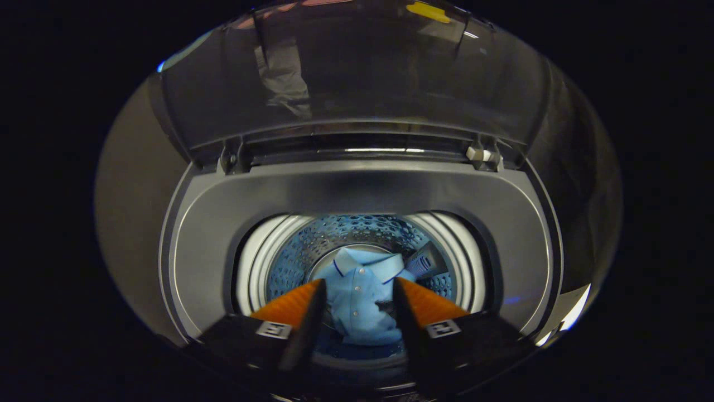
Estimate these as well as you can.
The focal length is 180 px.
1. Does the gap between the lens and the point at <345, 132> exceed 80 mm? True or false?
True
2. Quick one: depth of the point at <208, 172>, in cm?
Estimated at 13.7 cm.
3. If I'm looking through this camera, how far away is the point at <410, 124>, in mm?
Around 129 mm.
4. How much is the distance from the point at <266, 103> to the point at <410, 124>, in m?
Close to 0.115 m.
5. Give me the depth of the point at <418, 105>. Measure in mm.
Approximately 114 mm.
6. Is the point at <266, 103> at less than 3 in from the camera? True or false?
False
